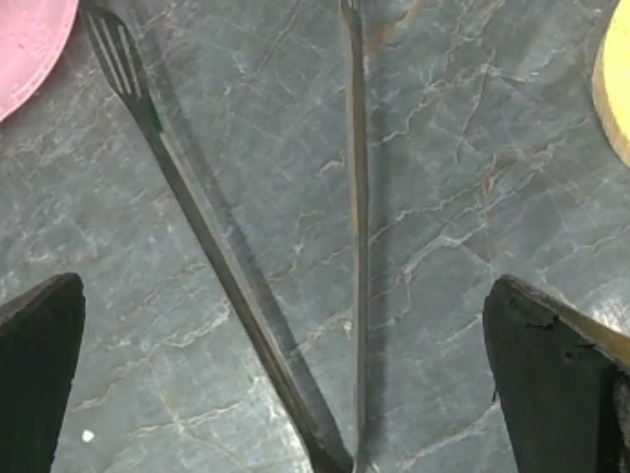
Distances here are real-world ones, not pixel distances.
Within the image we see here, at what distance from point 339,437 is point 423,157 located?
5.49 inches

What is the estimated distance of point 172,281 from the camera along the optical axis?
0.37 metres

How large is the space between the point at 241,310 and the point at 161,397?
0.07 m

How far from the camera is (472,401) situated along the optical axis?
32.8 centimetres

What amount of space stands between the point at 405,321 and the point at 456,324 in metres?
0.02

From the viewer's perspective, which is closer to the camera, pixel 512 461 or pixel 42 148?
pixel 512 461

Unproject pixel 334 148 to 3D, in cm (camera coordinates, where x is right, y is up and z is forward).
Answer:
(0.9, 4.4, 35.1)

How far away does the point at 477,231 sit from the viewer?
33.0 centimetres

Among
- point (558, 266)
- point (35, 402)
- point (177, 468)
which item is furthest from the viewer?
point (177, 468)

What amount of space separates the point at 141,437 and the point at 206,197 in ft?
0.43

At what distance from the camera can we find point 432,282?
335 millimetres

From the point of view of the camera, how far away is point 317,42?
35.4cm

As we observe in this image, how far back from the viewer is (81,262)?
391 millimetres

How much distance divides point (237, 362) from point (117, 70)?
173 millimetres

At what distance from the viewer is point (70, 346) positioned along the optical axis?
14.4cm

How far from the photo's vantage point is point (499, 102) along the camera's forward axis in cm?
32.8

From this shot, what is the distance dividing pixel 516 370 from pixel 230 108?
26.4 cm

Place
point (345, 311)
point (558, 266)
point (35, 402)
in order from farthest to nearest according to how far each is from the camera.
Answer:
point (345, 311) > point (558, 266) > point (35, 402)

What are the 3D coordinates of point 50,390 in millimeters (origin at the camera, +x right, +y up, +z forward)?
(-49, -28, 131)

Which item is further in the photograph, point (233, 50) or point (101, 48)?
point (101, 48)

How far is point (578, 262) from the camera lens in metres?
0.32

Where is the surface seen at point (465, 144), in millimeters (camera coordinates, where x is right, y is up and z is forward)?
(70, 43, 332)

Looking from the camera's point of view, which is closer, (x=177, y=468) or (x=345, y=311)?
(x=345, y=311)
